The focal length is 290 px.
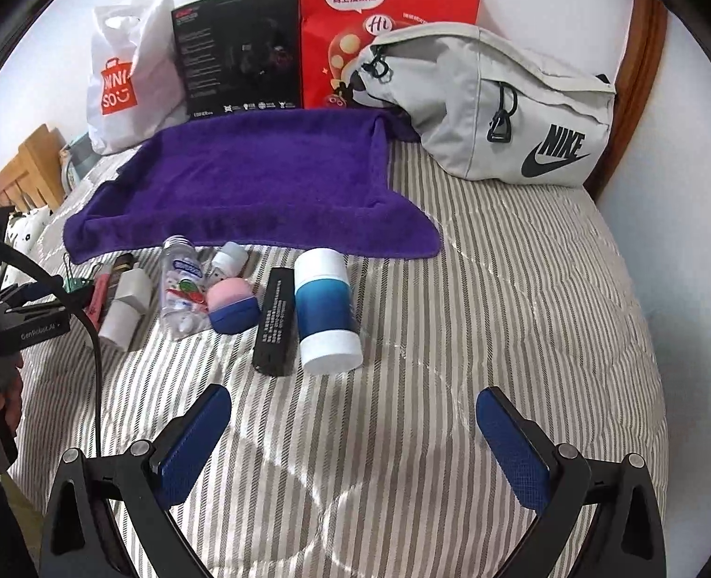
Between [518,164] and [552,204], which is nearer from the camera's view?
[518,164]

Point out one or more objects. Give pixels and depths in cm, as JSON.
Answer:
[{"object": "striped bed", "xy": [512, 290], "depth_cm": 21.6}]

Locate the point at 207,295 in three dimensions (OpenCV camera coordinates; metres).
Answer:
(-0.105, 0.004, 0.185)

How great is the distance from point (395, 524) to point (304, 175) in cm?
30.4

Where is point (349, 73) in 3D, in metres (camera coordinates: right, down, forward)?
(-0.008, -0.292, 0.310)

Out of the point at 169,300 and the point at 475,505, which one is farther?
the point at 169,300

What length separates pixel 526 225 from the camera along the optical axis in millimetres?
264

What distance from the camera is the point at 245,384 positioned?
0.165 m

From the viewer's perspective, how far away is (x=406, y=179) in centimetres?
29.0

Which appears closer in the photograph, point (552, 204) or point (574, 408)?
point (574, 408)

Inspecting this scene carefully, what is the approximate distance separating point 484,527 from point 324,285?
184mm

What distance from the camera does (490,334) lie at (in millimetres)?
192

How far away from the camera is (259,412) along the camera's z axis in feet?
0.510

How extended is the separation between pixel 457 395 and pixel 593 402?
131mm

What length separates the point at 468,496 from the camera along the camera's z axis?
0.130 meters

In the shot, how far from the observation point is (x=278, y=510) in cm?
12.3

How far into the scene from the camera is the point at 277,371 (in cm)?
16.6

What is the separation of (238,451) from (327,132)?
346mm
